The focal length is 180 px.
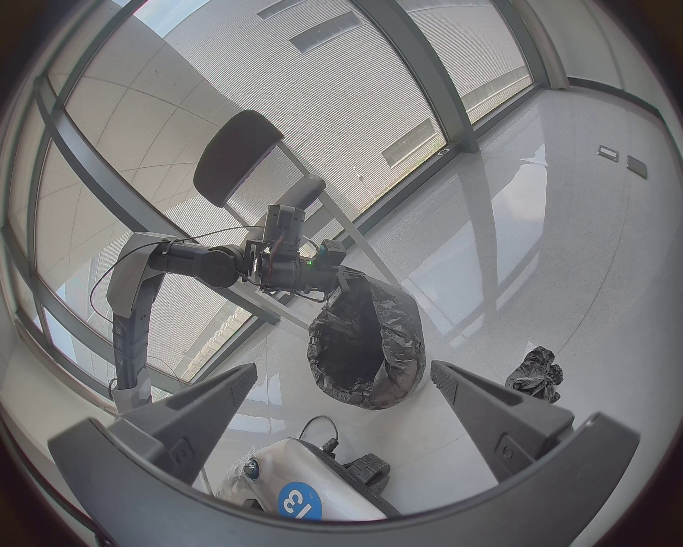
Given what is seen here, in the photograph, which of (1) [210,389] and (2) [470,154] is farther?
(2) [470,154]

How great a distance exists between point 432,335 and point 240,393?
518 mm

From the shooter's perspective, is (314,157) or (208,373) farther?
(208,373)

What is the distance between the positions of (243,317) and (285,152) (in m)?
0.984

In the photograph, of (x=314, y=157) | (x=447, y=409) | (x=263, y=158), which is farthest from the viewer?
(x=314, y=157)

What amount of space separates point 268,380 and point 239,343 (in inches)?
19.21

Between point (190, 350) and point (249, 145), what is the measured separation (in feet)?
4.727

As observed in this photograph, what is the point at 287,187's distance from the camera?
28.53 inches

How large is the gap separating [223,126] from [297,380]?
103.2 centimetres

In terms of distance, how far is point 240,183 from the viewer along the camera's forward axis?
2.035 ft

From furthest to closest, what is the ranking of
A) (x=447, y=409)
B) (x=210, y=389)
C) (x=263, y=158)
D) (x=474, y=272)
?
(x=263, y=158) → (x=474, y=272) → (x=447, y=409) → (x=210, y=389)

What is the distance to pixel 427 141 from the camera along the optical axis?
0.849m

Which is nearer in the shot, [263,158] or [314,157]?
[263,158]

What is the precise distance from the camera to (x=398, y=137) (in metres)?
0.810

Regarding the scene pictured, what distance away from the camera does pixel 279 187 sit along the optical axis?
2.359 ft

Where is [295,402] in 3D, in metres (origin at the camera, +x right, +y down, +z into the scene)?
(-0.178, 0.498, 0.614)

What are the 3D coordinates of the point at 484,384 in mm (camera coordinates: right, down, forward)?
(59, 45, 57)

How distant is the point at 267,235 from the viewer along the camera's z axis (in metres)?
0.251

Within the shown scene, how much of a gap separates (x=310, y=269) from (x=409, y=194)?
86.0 cm

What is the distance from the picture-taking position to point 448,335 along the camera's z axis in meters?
0.442

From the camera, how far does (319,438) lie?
467 mm

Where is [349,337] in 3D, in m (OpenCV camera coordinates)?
(0.019, 0.149, 0.418)

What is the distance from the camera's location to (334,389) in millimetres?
292
